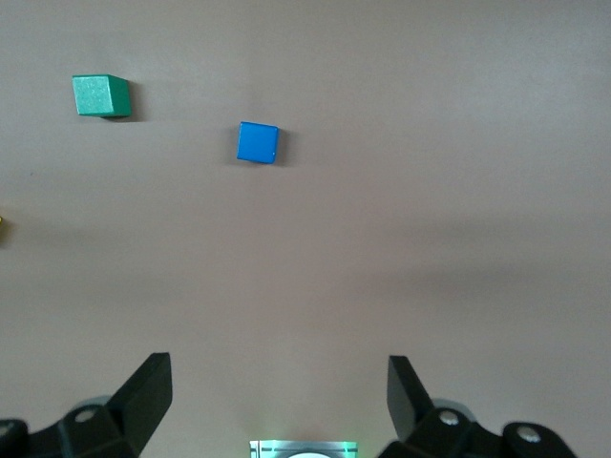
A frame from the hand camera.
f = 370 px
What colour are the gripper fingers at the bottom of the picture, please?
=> The gripper fingers are black.
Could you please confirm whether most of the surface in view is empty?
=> Yes, it is.
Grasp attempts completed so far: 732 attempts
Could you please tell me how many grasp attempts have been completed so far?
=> 732 attempts
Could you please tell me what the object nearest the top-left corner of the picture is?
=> It is a teal-green cube.
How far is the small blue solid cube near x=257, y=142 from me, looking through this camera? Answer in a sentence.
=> Along the camera's viewing axis, the small blue solid cube near x=257, y=142 is 49.6 cm out.
